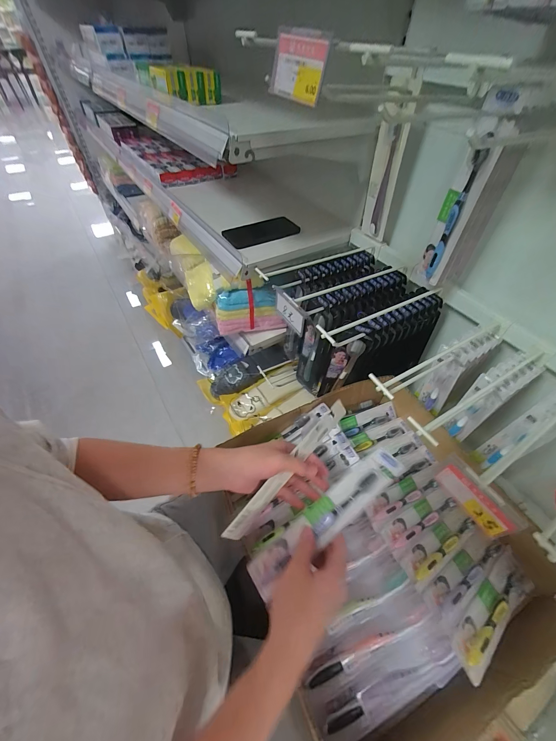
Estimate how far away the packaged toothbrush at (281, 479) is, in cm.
39.7
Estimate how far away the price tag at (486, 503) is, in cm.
28.6
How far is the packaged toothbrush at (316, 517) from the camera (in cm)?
36.4
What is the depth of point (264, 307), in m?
0.692
